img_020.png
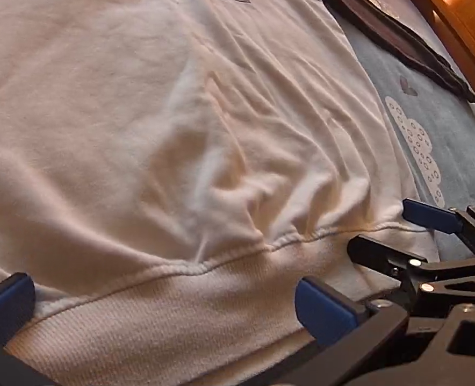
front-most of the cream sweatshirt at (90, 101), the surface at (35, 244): surface at (35, 244)
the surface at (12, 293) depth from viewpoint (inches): 4.2
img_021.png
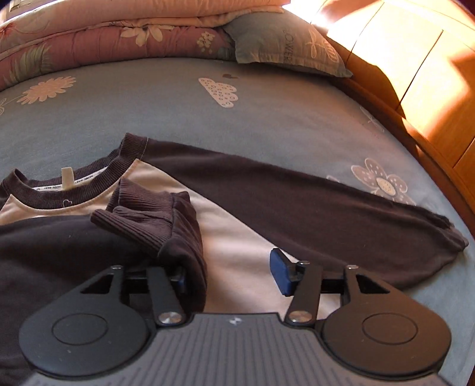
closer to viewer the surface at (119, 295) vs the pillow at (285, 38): surface at (119, 295)
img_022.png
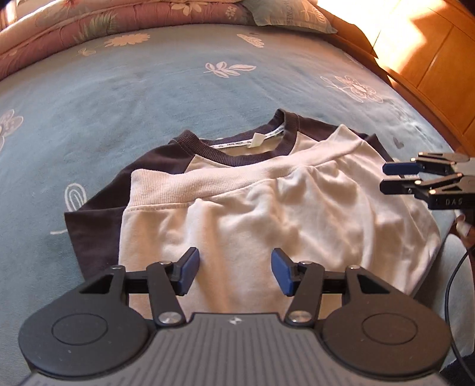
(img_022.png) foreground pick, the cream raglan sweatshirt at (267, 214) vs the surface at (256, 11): cream raglan sweatshirt at (267, 214)
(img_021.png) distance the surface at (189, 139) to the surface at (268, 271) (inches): 7.4
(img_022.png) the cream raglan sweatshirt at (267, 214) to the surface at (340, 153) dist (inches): 6.2
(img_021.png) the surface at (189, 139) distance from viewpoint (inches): 10.7
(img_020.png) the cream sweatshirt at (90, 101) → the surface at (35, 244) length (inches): 3.3
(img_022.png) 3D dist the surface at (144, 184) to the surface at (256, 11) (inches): 34.4
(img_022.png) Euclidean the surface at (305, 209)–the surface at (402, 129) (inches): 18.5
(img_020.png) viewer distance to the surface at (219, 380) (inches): 6.5
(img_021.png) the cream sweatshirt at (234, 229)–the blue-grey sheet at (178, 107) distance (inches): 9.2
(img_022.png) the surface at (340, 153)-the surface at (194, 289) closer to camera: surface at (194, 289)
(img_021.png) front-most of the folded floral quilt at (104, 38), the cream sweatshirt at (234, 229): cream sweatshirt
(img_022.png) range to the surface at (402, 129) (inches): 17.1
